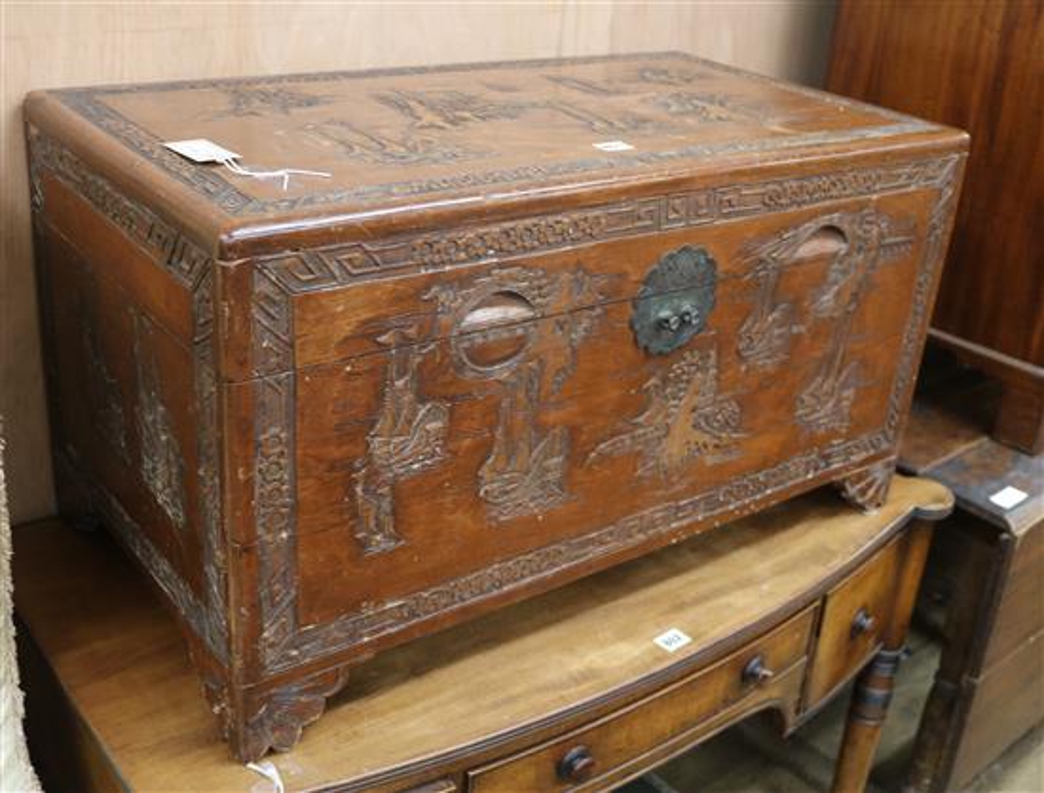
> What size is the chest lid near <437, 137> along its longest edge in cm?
At full length, the chest lid near <437, 137> measures close to 91 centimetres.
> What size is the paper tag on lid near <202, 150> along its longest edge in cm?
At full length, the paper tag on lid near <202, 150> measures close to 7 centimetres.
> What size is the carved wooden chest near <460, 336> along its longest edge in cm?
At full length, the carved wooden chest near <460, 336> measures close to 90 centimetres.
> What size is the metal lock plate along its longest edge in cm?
At full length, the metal lock plate measures close to 12 centimetres.
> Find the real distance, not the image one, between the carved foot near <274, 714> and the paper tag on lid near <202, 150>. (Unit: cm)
As the crow flies, the carved foot near <274, 714> to the paper tag on lid near <202, 150> is 54 centimetres.
